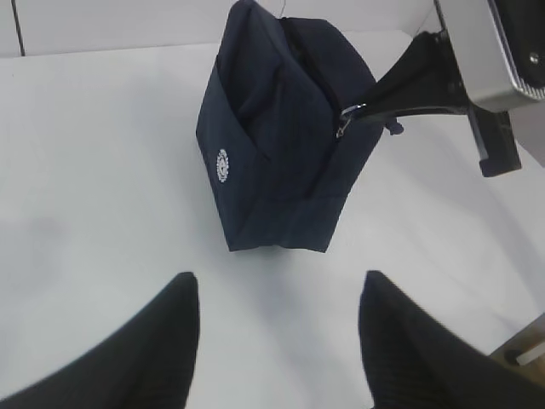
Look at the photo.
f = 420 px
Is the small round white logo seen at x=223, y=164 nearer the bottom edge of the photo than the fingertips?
No.
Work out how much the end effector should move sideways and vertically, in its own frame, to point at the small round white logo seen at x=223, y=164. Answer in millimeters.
Go 54 mm to the left and 55 mm down.
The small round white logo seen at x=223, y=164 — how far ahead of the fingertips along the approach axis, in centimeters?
I'd say 30 cm.
